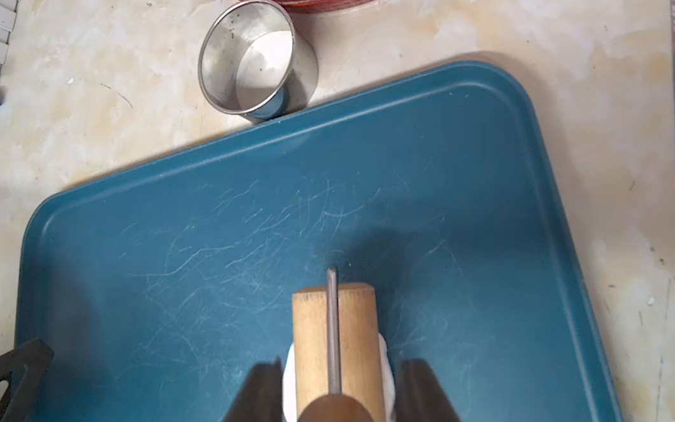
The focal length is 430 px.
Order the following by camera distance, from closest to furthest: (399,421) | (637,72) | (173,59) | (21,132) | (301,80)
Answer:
(399,421) → (637,72) → (301,80) → (173,59) → (21,132)

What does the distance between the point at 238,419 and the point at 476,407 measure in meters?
0.175

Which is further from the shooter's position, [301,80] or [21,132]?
[21,132]

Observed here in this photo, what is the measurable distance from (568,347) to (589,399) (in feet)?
0.067

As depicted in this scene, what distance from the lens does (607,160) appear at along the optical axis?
0.678ft

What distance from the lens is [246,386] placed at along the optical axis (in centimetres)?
8.1

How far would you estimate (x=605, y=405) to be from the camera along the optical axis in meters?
0.196

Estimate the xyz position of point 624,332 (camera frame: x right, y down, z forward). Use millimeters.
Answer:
(128, 49, 200)

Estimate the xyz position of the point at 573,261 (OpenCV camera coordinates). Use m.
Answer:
(0.108, 0.020, 0.201)

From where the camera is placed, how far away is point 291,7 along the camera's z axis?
0.865 ft

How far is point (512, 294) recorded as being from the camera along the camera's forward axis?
0.214m

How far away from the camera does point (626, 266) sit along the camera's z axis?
0.201m

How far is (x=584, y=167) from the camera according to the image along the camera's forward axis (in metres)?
0.210

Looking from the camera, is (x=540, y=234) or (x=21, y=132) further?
(x=21, y=132)

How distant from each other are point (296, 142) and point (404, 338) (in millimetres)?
124

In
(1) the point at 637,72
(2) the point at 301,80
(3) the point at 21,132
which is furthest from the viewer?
(3) the point at 21,132

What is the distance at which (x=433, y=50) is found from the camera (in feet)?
0.802

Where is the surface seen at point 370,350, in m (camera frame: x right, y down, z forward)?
(0.013, 0.050, 0.177)

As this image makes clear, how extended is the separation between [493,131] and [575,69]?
0.167ft

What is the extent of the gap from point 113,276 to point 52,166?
12.4cm

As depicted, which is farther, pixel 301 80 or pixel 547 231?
pixel 301 80

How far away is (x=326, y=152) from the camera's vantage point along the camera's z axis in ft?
0.853

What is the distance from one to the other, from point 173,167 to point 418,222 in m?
0.180
